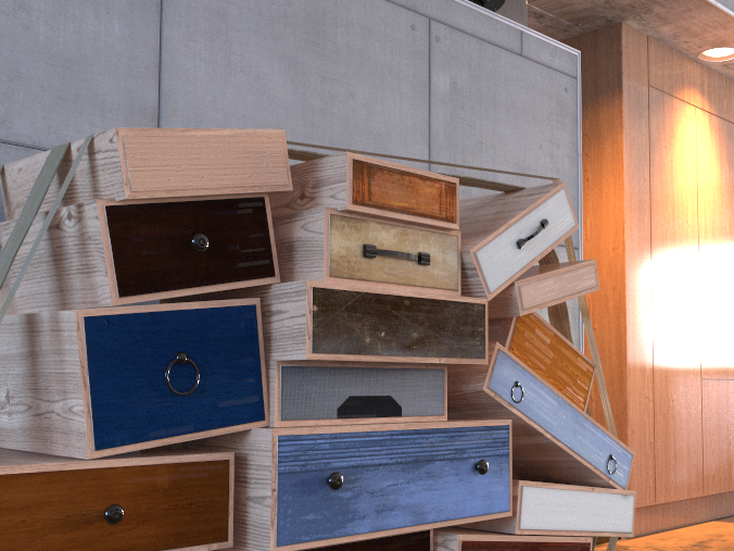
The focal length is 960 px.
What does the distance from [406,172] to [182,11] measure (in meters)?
0.95

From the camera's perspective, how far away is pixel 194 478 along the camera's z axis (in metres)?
1.75

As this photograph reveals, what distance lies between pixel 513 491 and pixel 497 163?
152 cm

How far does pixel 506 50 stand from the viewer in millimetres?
3567

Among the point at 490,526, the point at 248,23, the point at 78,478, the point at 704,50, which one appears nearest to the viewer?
the point at 78,478

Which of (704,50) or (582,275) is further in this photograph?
(704,50)

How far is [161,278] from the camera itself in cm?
174

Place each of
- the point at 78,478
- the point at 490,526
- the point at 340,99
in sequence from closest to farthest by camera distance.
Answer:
the point at 78,478 → the point at 490,526 → the point at 340,99

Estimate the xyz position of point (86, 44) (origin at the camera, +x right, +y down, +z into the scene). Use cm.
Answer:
(-67, -56, 244)

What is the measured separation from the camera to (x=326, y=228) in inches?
75.0

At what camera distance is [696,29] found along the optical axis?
512 cm

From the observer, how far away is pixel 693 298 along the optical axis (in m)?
5.37

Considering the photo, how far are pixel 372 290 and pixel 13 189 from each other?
28.6 inches

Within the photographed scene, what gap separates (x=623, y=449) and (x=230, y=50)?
155cm

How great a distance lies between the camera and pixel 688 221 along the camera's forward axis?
540cm

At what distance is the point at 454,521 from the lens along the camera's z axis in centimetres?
210

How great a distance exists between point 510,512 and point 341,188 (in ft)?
2.91

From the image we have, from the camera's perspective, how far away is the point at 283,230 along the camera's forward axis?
1995 mm

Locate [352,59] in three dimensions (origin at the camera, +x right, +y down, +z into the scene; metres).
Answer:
(-0.04, -0.67, 3.03)

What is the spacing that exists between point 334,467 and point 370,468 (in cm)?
9

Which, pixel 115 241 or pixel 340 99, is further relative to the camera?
pixel 340 99

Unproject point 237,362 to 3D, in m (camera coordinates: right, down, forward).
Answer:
(-0.24, 0.16, 1.83)

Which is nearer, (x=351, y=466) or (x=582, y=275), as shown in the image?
(x=351, y=466)
